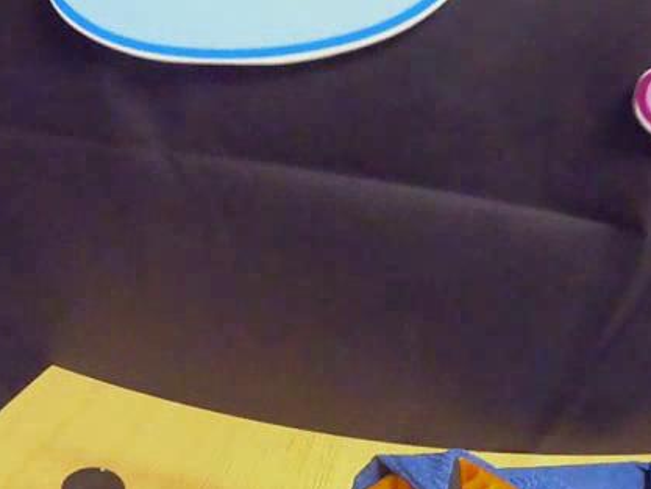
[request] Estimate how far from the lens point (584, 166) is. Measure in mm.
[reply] 258
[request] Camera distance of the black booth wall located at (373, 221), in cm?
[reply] 30.9
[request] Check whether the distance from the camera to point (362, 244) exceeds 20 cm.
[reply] yes
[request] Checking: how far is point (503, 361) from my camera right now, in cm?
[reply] 34.0
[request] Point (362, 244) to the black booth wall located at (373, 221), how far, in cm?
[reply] 2.0
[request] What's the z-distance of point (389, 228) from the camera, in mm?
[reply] 309
